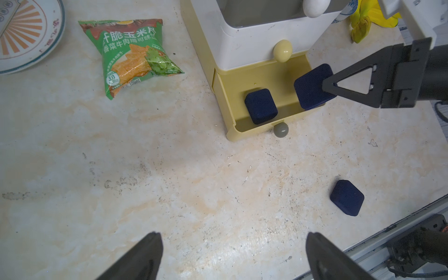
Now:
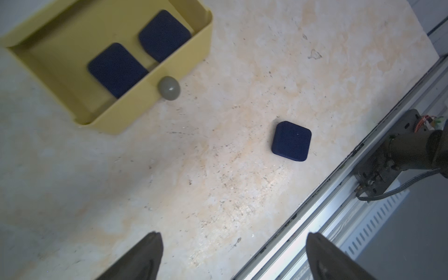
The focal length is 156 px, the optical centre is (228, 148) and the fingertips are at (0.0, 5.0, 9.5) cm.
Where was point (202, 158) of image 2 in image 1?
[282, 181]
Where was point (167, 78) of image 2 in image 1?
[283, 123]
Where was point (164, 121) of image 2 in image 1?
[266, 144]
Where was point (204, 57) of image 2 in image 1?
[303, 115]
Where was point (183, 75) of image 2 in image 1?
[289, 122]
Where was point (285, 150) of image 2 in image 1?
[344, 202]
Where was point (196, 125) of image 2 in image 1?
[285, 156]
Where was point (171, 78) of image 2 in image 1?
[285, 124]
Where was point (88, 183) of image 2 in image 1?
[207, 163]
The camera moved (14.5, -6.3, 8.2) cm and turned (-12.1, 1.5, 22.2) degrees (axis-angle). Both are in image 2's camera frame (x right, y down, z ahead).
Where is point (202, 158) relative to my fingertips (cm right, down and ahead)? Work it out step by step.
Same point in image 1: (282, 181)
Lens distortion: small
Corrected for the turn = (282, 181) rotated by (12.1, -1.5, -22.2) degrees = (279, 127)
Parallax in x = 279 - 202 = 77 px
Pixels from centre = 279 - 228 = 51 px
Depth = (focal length * move right - pixels from centre * move ahead) / parallax = (156 * 14.5 - 51 * 8.2) / 77 = (2262 - 418.2) / 77 = 1843.8 / 77 = 23.9 cm
Right of the camera = (x - centre x) * depth / focal length = (202 - 228) * 23.9 / 156 = -4.0 cm
Down from the camera = (y - centre y) * depth / focal length = (158 - 148) * 23.9 / 156 = 1.5 cm
Offset = (right, down, depth) - fingertips = (-4.0, 1.5, 23.9) - (0.0, 5.0, 9.5) = (-4.0, -3.5, 14.4) cm
Would closing now pinch that exact spot? no
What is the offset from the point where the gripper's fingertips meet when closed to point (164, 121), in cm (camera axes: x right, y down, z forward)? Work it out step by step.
Same point in image 1: (266, 144)
Lens distortion: small
Corrected for the turn = (266, 144) rotated by (12.1, -1.5, -22.2) degrees = (252, 97)
Parallax in x = 252 - 164 = 88 px
Pixels from centre = 252 - 228 = 24 px
Depth = (focal length * move right - pixels from centre * move ahead) / parallax = (156 * 14.5 - 24 * 8.2) / 88 = (2262 - 196.8) / 88 = 2065.2 / 88 = 23.5 cm
Right of the camera ≈ -9.6 cm
Down from the camera ≈ -3.8 cm
Offset = (right, down, depth) - fingertips = (-9.6, -3.8, 23.5) - (0.0, 5.0, 9.5) = (-9.6, -8.8, 14.0) cm
Would closing now pinch that exact spot? no
